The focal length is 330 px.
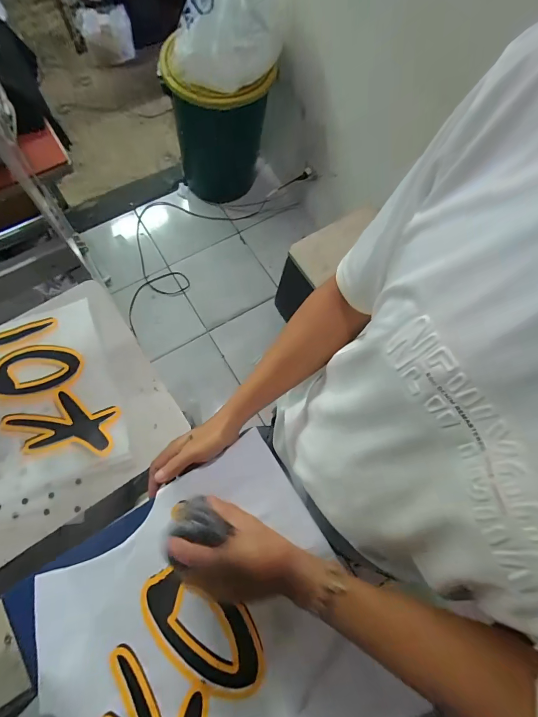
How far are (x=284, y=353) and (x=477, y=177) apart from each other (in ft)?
0.905

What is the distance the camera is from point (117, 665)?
0.365m

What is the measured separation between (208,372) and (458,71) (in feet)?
3.694

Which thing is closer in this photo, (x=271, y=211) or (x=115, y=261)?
(x=115, y=261)

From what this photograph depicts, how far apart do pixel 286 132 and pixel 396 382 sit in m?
1.523

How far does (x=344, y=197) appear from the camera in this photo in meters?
1.560

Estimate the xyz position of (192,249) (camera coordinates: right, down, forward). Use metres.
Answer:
(-0.380, -0.525, 1.578)

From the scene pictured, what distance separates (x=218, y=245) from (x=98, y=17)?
1.577m

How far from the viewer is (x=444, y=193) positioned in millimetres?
263

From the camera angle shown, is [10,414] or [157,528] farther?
[10,414]

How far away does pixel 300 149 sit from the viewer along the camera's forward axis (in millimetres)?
1553

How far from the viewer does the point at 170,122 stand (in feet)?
5.841

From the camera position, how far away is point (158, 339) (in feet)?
4.498

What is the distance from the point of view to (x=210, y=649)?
0.391m

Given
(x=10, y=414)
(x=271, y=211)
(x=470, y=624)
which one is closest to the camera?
(x=470, y=624)

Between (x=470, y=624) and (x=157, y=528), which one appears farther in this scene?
(x=157, y=528)

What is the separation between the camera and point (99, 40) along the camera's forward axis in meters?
1.847

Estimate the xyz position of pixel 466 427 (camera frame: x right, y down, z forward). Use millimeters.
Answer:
(129, 47, 238)

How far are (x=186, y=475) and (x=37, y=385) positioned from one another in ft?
1.179

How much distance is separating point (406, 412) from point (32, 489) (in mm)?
597

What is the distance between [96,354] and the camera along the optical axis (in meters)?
0.618

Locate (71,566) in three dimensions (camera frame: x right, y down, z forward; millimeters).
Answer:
(-251, 263, 389)

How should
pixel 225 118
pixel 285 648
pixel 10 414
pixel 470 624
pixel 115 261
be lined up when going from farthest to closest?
pixel 115 261 → pixel 225 118 → pixel 10 414 → pixel 285 648 → pixel 470 624
